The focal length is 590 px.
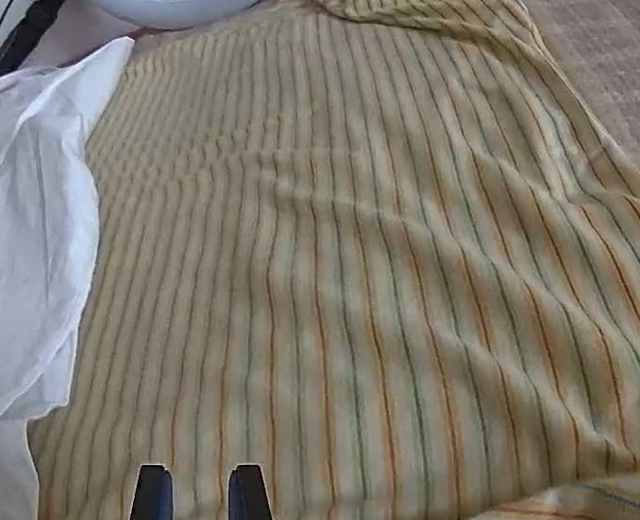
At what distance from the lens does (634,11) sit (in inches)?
12.84

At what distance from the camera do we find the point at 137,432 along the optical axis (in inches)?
8.41

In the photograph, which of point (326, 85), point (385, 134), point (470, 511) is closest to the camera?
point (470, 511)

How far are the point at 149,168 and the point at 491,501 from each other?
0.911 ft

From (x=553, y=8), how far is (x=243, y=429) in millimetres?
332

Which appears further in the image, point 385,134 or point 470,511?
point 385,134

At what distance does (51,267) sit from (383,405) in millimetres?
204

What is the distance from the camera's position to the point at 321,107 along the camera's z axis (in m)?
0.329

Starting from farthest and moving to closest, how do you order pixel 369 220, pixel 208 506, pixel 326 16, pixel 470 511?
pixel 326 16 > pixel 369 220 > pixel 208 506 > pixel 470 511

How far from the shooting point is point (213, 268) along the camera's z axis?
264 millimetres

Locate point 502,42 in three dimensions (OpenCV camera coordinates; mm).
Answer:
(114, -131, 324)

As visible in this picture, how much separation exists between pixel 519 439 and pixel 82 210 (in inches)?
10.14

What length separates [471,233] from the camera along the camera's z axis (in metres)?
0.235

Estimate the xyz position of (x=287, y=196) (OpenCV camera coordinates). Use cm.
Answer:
(-1.5, -3.1, 28.2)

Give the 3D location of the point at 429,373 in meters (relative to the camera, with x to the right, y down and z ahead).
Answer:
(0.038, 0.038, 0.194)

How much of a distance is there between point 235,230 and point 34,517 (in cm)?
16.0

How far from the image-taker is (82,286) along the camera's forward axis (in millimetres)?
288

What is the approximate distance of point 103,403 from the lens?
0.754 ft

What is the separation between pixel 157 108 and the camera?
404 mm

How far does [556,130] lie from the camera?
265 mm

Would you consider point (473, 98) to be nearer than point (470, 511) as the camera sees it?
No

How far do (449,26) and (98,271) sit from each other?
0.864 feet

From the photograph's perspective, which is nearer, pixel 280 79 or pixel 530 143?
pixel 530 143
